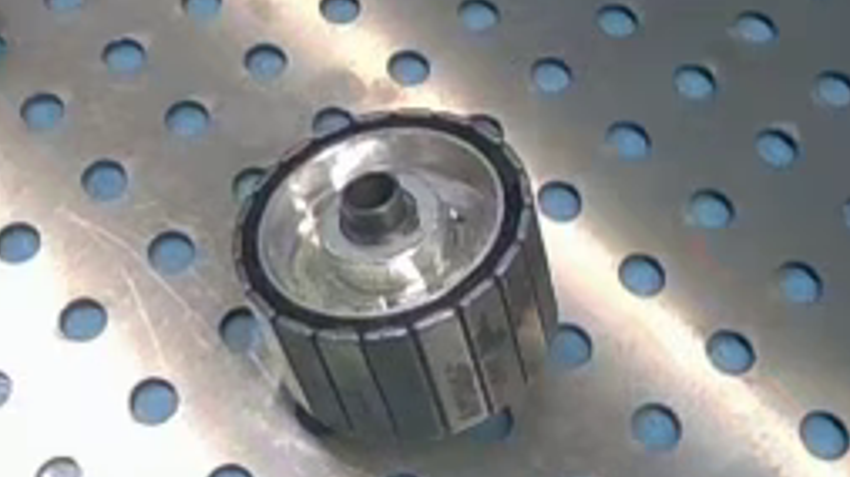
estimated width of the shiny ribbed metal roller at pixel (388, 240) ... 3.5 cm
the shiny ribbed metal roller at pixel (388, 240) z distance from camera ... 16.6 cm
